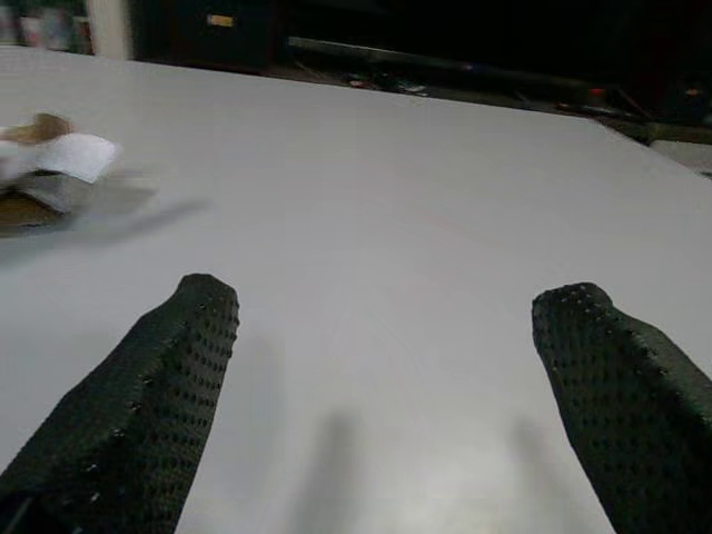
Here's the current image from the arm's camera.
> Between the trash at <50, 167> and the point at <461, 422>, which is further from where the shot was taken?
The farther one is the trash at <50, 167>.
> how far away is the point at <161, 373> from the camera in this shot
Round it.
0.07 metres, roughly.
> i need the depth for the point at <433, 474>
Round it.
0.16 metres.
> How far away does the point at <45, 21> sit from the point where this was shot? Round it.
It's 0.95 metres away.
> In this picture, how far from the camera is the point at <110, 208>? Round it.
I'd say 0.28 metres.
